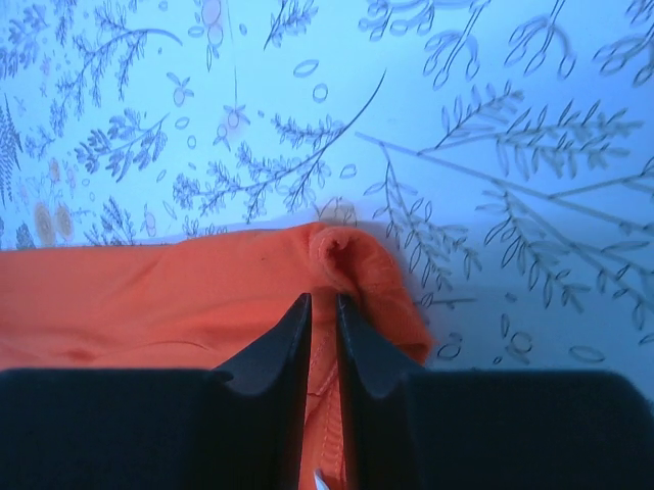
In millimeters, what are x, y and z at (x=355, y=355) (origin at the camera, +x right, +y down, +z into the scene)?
(6, 23, 87)

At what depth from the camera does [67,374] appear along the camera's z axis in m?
0.034

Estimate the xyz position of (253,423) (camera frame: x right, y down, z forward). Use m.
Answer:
(-0.009, 0.021, 0.049)

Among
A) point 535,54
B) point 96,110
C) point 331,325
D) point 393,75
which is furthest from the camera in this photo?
point 96,110

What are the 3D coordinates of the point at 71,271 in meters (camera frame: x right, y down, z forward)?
(-0.183, 0.015, 0.284)

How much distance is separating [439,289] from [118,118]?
0.668 ft

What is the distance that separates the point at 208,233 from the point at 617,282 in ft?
0.538

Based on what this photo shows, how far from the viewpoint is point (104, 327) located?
26.8 cm

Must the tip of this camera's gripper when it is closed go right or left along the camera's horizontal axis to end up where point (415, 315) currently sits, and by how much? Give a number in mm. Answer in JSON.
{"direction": "right", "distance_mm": 31}

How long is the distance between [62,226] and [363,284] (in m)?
0.269

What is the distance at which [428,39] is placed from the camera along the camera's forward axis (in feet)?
0.387

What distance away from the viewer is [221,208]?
18.8 cm

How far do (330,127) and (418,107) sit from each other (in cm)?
3.4

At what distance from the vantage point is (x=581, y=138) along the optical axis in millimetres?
100

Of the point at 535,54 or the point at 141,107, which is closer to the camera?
the point at 535,54

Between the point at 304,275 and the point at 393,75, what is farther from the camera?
the point at 304,275

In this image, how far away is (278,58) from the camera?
0.499 ft

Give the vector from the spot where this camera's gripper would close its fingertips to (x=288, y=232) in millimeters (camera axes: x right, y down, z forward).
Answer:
(-14, -26, 12)

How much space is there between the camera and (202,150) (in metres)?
0.188

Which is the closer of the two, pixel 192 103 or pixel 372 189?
pixel 372 189

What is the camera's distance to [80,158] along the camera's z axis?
0.264 meters

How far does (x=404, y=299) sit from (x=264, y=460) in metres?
0.085

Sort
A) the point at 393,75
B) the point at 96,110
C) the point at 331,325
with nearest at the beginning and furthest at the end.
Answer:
the point at 393,75 < the point at 331,325 < the point at 96,110

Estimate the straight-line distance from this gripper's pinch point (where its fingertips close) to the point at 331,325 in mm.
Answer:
11

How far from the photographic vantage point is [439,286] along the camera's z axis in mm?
130

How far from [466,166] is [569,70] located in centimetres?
3.4

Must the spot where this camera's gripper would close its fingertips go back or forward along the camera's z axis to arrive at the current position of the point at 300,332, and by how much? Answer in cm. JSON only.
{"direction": "back", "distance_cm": 4.5}
